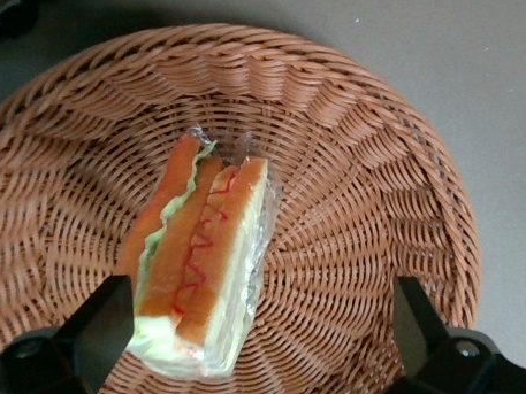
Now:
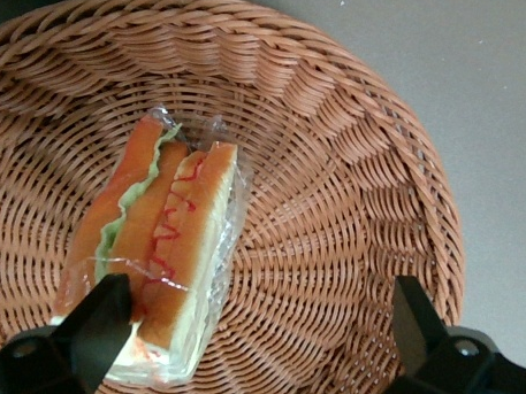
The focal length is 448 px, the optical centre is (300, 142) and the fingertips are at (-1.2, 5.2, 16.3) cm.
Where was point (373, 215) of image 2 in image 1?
[393, 214]
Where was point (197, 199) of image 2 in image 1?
[229, 210]
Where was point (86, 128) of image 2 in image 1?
[130, 148]
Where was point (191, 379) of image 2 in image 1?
[232, 371]
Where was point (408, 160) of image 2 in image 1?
[425, 165]
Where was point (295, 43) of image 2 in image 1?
[319, 66]
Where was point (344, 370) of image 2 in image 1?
[372, 357]
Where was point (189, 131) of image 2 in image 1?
[222, 147]
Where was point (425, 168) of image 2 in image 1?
[441, 171]
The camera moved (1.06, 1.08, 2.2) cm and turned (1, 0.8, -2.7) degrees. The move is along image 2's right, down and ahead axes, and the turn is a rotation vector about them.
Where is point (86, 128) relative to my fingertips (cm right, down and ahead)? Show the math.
Match in image 1: (130, 148)
Lens distortion: small
Without the rotation = (130, 148) rotated by (-1, -0.8, 2.7) degrees = (122, 148)
Parallax in x = 122 − 86 = 36 px
Pixels from centre = 122 − 300 = -178 px
Depth = (focal length × move right − pixels from centre × move ahead) / parallax = (448 × 1.06 − (-178) × 2.2) / 36 = (474.88 − (-391.6)) / 36 = 866.48 / 36 = 24.1 cm
Right of the camera = (x − centre x) × depth / focal length = (86 − 300) × 24.1 / 448 = -11.5 cm
Down from the camera = (y − centre y) × depth / focal length = (128 − 142) × 24.1 / 448 = -0.8 cm
Offset = (right, down, depth) − fingertips = (-11.5, -0.8, 24.1) − (-1.2, 5.2, 16.3) = (-10.3, -6.0, 7.8) cm
Between the fingers? no
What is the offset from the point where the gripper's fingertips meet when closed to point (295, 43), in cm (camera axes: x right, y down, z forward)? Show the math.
Match in image 1: (319, 66)
Lens distortion: small
Without the rotation = (319, 66) rotated by (-1, -0.8, 2.7) degrees = (316, 75)
Parallax in y = 75 − 43 = 32 px
Pixels from centre = 75 − 142 = -67 px
Depth = (focal length × move down − pixels from centre × move ahead) / parallax = (448 × 1.08 − (-67) × 2.2) / 32 = (483.84 − (-147.4)) / 32 = 631.24 / 32 = 19.7 cm
Right of the camera = (x − centre x) × depth / focal length = (295 − 300) × 19.7 / 448 = -0.2 cm
Down from the camera = (y − centre y) × depth / focal length = (43 − 142) × 19.7 / 448 = -4.4 cm
Offset = (right, down, depth) − fingertips = (-0.2, -4.4, 19.7) − (-1.2, 5.2, 16.3) = (1.0, -9.6, 3.4) cm
Between the fingers? no
